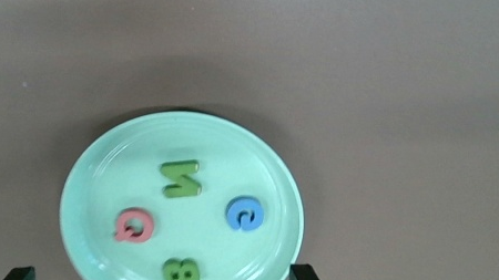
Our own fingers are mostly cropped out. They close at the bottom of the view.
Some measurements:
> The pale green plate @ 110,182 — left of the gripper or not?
Yes.
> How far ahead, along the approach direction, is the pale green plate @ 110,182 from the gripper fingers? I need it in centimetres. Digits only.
19.9
